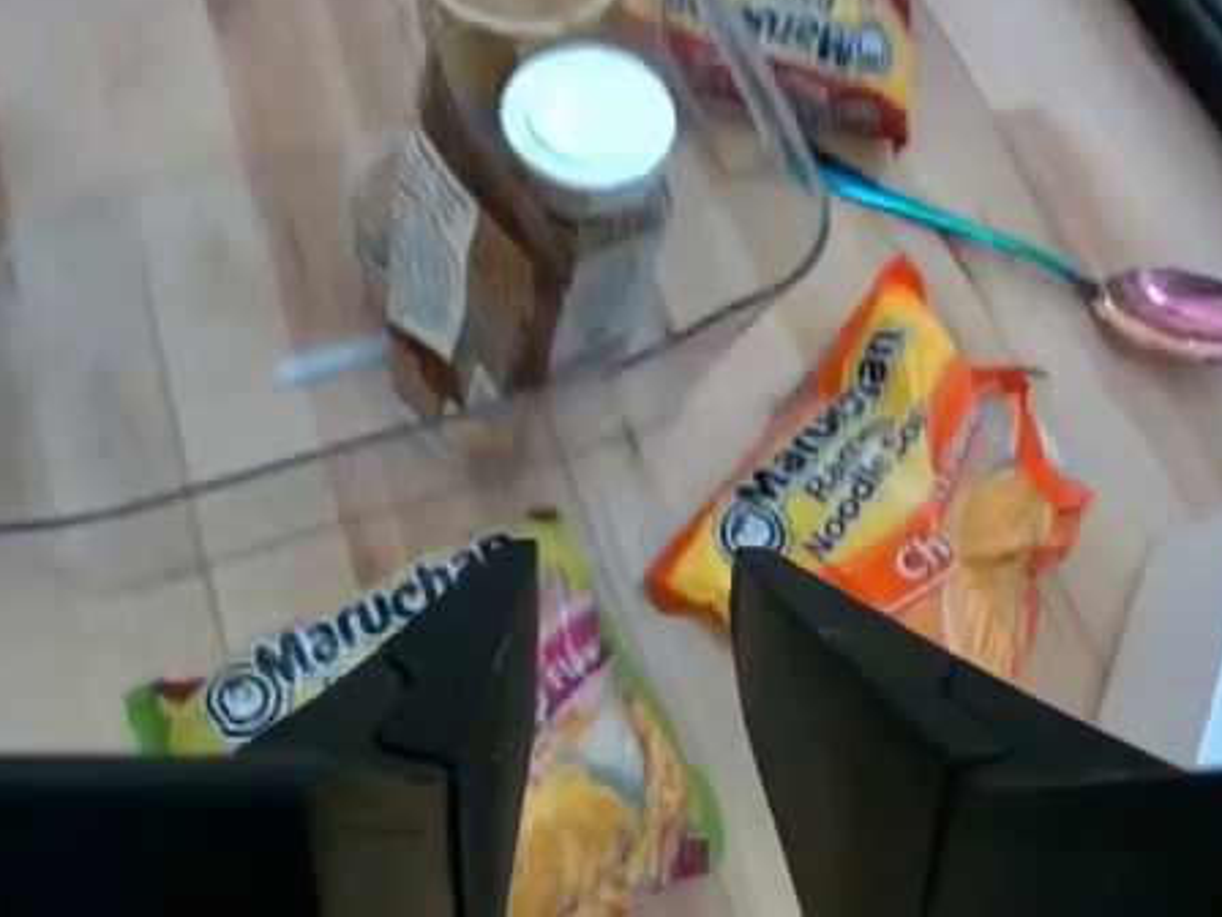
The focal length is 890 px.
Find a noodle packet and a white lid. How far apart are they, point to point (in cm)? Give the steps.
Noodle packet: pixel (904, 489), depth ≈ 26.6 cm
White lid: pixel (590, 113), depth ≈ 22.5 cm
Offset across the image ≈ 13.8 cm
Depth offset = 26.6 - 22.5 = 4.1 cm
Total distance = √(offset across the image² + depth offset²) = √(13.8² + 4.1²) = 14.4 cm
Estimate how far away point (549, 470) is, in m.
0.307
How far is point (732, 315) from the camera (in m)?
0.335
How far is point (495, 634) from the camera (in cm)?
7.8
